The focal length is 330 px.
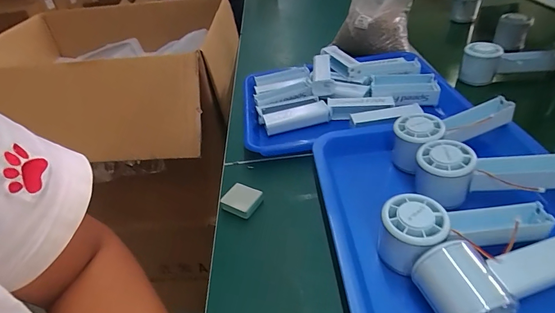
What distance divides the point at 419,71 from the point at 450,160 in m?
0.285

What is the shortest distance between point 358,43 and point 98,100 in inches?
19.83

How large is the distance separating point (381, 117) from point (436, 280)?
268 mm

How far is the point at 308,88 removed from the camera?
56.7cm

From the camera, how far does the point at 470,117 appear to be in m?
0.428

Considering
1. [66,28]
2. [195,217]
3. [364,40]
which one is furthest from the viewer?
[66,28]

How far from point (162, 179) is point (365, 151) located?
453 mm

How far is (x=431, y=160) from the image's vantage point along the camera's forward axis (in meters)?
0.358

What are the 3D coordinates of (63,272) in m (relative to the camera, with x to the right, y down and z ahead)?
(-0.179, 0.097, 0.279)

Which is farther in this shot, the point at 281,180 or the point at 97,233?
the point at 281,180

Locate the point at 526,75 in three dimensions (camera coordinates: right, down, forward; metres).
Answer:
(0.436, -0.142, 0.582)

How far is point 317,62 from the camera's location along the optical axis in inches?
24.61

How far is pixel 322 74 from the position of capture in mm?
627

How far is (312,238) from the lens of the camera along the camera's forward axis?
0.359m

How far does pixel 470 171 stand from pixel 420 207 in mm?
81

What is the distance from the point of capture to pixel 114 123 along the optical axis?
564 millimetres

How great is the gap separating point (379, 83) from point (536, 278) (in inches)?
14.15

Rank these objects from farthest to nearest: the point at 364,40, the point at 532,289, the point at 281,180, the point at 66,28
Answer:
the point at 66,28
the point at 364,40
the point at 281,180
the point at 532,289

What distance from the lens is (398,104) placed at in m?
0.525

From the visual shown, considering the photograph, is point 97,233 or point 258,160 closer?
point 97,233

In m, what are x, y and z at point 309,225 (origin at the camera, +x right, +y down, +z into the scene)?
(0.036, 0.078, 0.376)

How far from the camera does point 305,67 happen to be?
61.4cm
